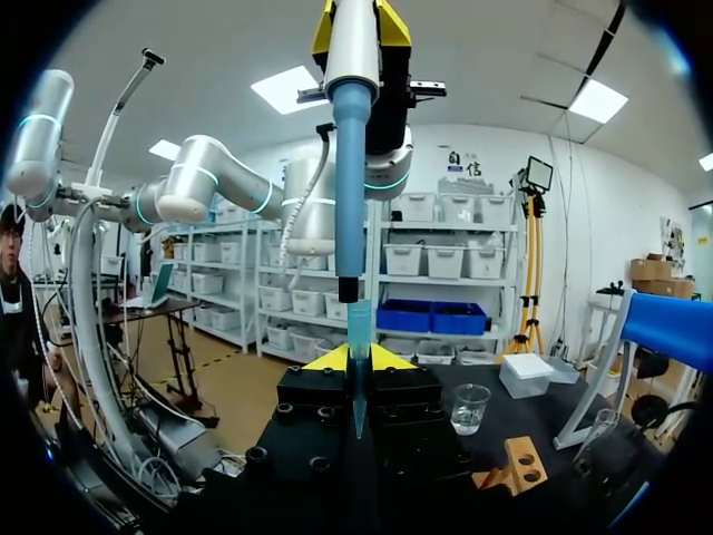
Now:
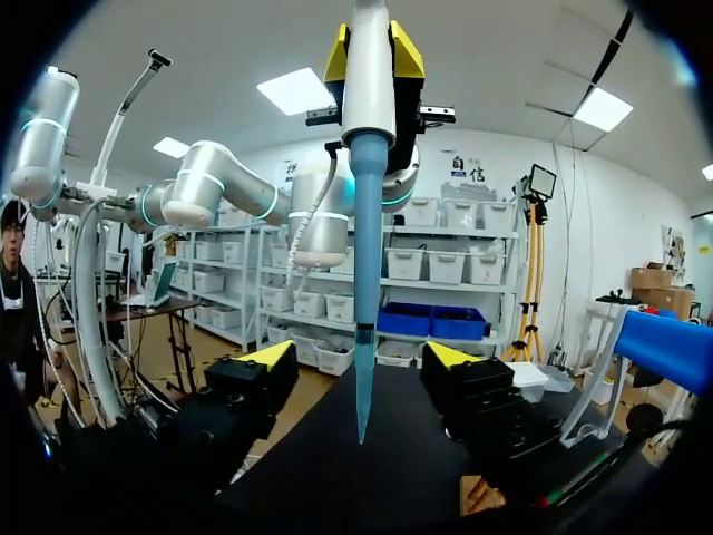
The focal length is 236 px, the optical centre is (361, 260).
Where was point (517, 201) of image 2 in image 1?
[514, 194]
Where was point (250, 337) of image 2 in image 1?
[249, 337]
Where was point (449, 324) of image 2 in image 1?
[450, 320]
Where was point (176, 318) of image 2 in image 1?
[175, 320]
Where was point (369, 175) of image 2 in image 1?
[350, 120]
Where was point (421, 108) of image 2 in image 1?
[411, 82]
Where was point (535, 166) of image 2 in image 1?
[531, 158]
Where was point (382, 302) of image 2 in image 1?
[382, 299]
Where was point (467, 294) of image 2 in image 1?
[467, 289]
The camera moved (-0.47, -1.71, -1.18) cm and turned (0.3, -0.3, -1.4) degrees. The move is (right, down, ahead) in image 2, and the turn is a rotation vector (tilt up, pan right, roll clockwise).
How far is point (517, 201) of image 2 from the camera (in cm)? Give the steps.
Match in image 1: (514, 194)
Lens distortion: too large to triangulate
Estimated depth ~ 153.3 cm
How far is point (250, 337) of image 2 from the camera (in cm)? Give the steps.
Match in image 1: (249, 337)
Lens distortion: too large to triangulate
Estimated depth ~ 237.2 cm
